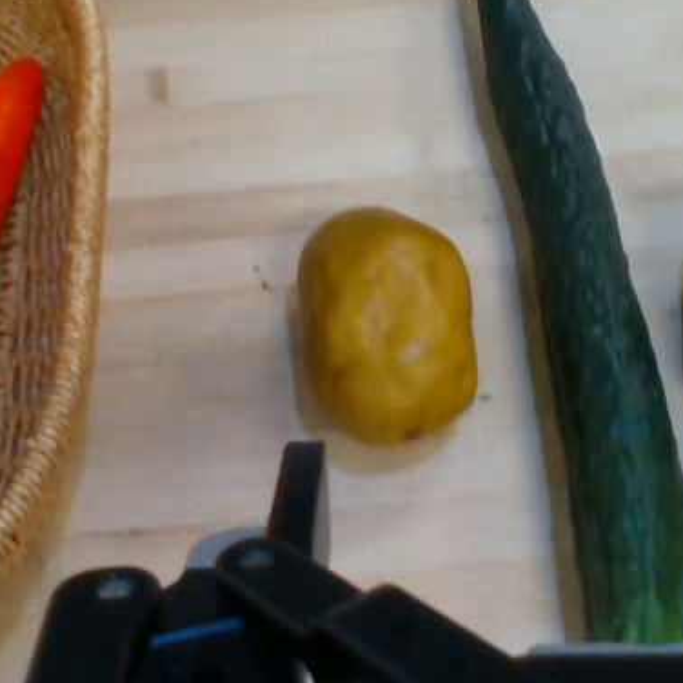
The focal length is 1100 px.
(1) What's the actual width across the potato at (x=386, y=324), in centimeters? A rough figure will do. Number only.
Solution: 6
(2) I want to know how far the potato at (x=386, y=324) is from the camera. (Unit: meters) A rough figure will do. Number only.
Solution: 0.37
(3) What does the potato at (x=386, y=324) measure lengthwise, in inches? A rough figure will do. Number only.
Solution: 3
